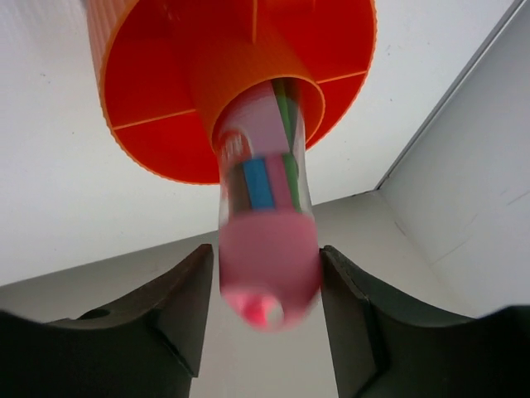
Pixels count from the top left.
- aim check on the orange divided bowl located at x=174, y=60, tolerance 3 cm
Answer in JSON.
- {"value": false}
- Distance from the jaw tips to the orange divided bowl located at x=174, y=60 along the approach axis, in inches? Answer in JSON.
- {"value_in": 4.1}
